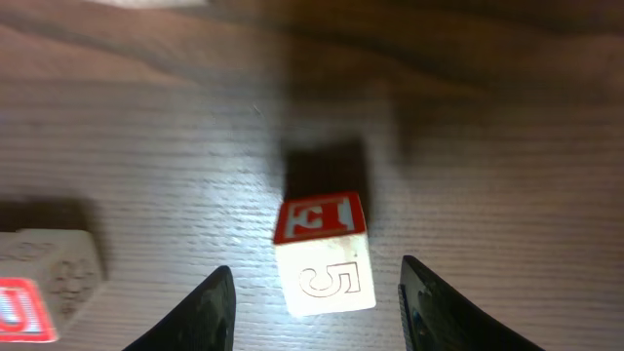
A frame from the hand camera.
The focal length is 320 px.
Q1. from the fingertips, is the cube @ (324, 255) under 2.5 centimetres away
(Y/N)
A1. Y

